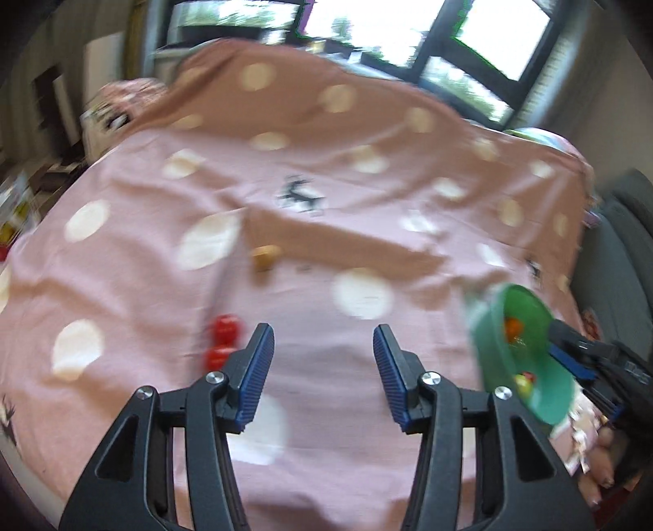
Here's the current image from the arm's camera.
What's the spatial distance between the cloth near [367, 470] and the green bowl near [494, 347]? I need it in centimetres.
Approximately 17.0 cm
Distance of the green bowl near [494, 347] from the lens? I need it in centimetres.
Approximately 20.6 cm
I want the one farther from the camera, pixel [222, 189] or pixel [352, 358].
Pixel [222, 189]
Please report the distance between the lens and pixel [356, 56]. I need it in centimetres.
Approximately 90.5 cm
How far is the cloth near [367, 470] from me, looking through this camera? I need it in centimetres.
Approximately 16.1 cm
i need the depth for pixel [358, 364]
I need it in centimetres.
Approximately 23.0 cm
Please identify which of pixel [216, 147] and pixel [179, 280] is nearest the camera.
Pixel [179, 280]
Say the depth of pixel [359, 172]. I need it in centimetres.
Approximately 44.4 cm
